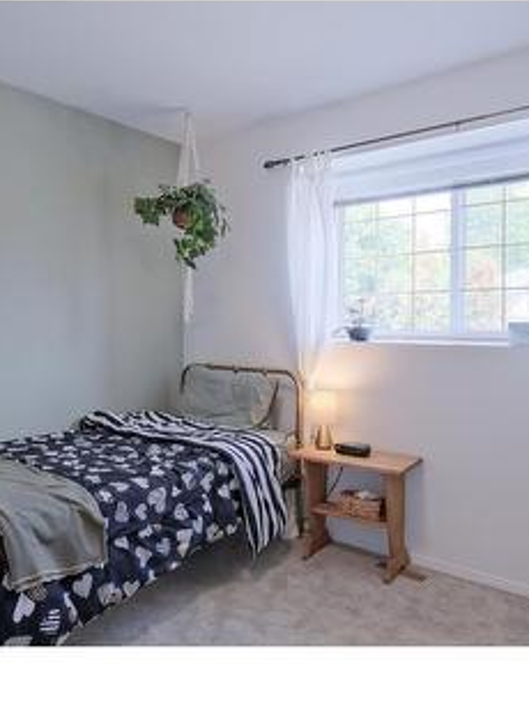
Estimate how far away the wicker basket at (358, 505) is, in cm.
256.6
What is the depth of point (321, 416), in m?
2.836
